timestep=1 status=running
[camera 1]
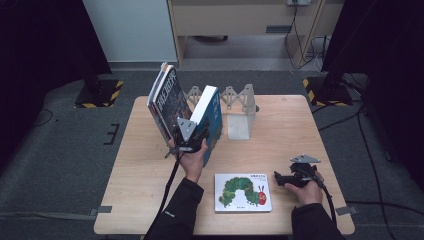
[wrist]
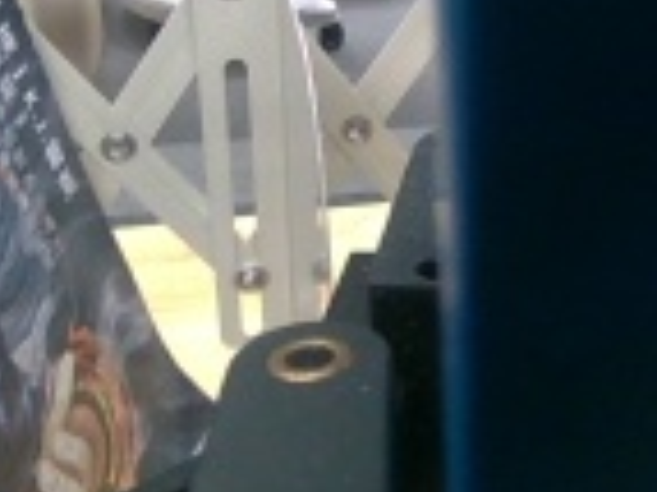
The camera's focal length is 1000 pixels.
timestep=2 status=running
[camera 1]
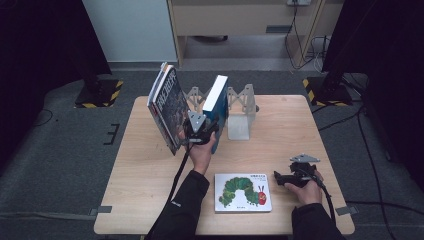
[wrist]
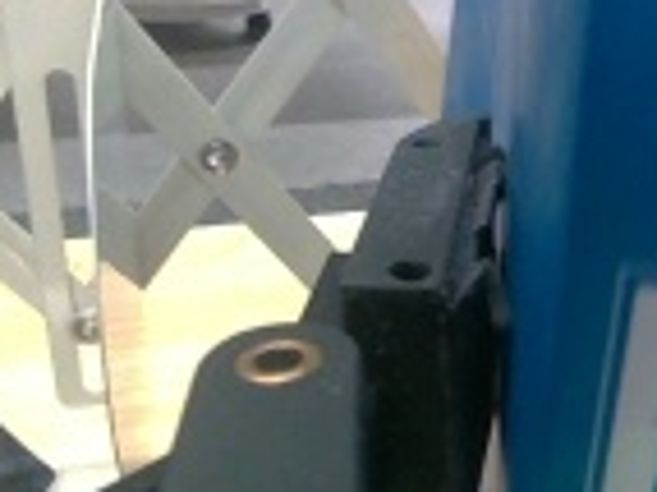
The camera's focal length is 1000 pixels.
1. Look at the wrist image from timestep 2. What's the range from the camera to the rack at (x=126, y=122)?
26.2cm.
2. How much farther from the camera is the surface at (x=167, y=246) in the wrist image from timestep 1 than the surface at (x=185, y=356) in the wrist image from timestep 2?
7.6cm.
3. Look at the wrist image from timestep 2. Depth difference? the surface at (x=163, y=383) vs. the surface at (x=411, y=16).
8.7cm.
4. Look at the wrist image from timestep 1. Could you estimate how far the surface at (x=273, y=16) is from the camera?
27.9cm.
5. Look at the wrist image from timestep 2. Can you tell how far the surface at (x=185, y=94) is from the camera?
25.9cm.
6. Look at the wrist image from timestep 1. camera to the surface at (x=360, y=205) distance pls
47.2cm.
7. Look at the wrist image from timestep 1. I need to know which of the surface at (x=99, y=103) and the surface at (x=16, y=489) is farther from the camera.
The surface at (x=99, y=103).
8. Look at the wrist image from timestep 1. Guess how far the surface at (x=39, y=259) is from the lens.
26.7cm.
